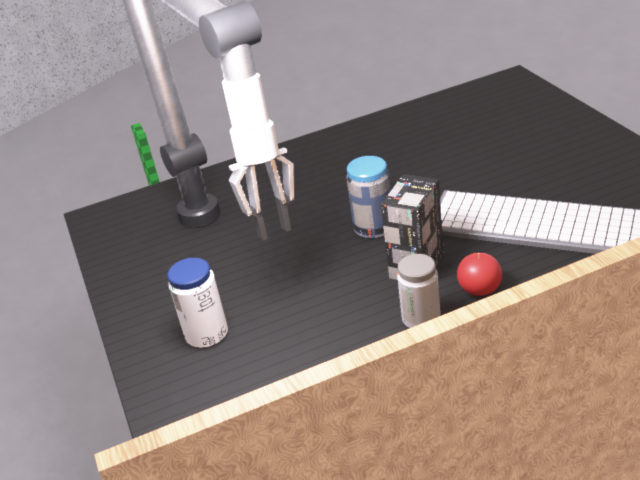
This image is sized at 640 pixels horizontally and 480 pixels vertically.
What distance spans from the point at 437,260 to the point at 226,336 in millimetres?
388

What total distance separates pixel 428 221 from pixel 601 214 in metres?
0.336

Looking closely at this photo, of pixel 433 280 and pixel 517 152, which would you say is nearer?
pixel 433 280

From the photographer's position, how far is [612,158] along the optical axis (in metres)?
1.660

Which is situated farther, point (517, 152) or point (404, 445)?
point (517, 152)

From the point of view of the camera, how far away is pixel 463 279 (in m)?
1.359

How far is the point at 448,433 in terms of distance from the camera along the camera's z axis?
0.837m

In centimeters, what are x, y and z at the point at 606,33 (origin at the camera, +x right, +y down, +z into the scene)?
(141.6, -102.0, 415.0)

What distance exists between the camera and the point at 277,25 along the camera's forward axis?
484.2 centimetres

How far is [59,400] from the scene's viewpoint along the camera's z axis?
2582 millimetres

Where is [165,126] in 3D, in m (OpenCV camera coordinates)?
(-0.286, -0.210, 1.557)

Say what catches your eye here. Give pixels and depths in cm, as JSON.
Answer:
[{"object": "keyboard", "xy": [537, 222], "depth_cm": 149.6}]

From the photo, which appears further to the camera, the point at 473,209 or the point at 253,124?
the point at 473,209

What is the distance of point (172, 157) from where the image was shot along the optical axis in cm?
157.0

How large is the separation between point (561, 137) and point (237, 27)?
0.843 metres

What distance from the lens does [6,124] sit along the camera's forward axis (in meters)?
4.170

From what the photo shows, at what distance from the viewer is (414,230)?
1.363 metres

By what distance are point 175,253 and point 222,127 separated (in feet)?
7.783
